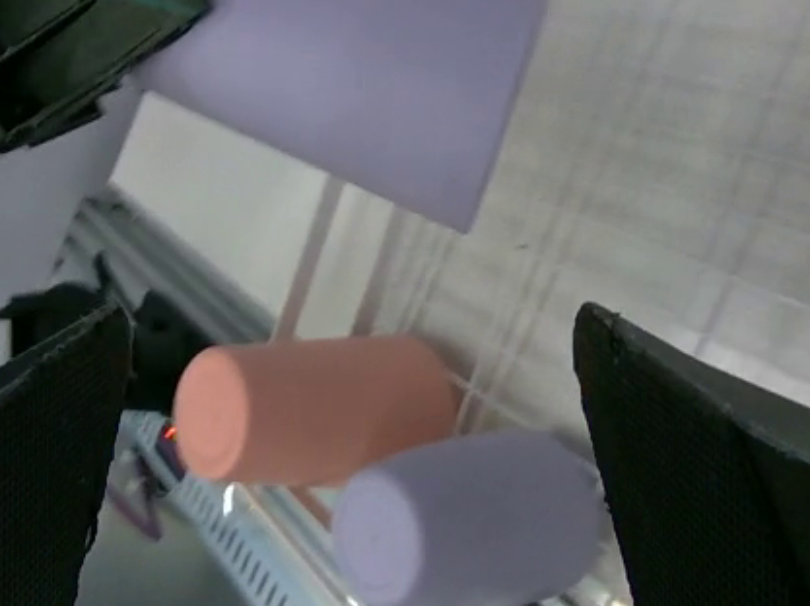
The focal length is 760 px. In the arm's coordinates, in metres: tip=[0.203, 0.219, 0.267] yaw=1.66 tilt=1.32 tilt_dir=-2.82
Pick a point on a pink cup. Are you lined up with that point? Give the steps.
Pink cup: at (300, 412)
Where the gripper would land if lowered straight down: (757, 415)
Offset right in the image ~ -0.161 m
Offset up in the image ~ 0.006 m
Image right, in the arm's axes = (cos(yaw), sin(yaw)) = (cos(1.66), sin(1.66)) = (-0.089, 0.996)
Image up, in the arm's axes = (-sin(yaw), cos(yaw)) = (-0.996, -0.089)
Move = offset right * image right + offset up * image up = -0.161 * (-0.089, 0.996) + 0.006 * (-0.996, -0.089) = (0.008, -0.161) m
Goal = tip + move = (0.203, 0.219) + (0.008, -0.161) = (0.211, 0.058) m
Length of the move = sqrt(0.008**2 + (-0.161)**2) = 0.161 m
Lined up (within 0.02 m)? 0.161 >= 0.02, so no
